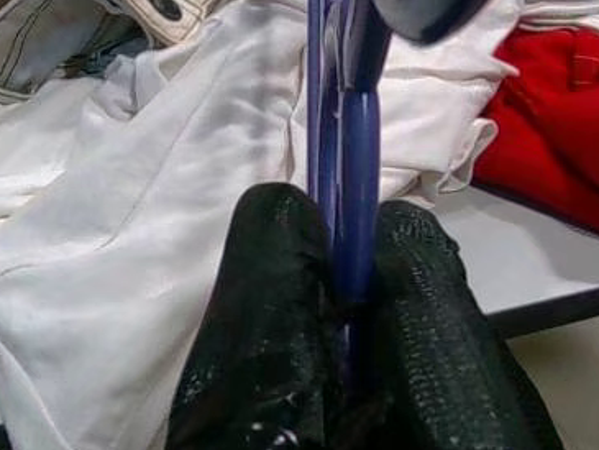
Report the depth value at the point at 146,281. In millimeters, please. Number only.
219
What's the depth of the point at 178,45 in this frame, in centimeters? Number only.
29.7
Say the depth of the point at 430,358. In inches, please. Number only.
2.5
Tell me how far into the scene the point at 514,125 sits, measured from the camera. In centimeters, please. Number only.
32.3
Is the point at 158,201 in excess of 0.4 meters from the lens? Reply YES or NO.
NO
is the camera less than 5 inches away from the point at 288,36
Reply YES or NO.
NO
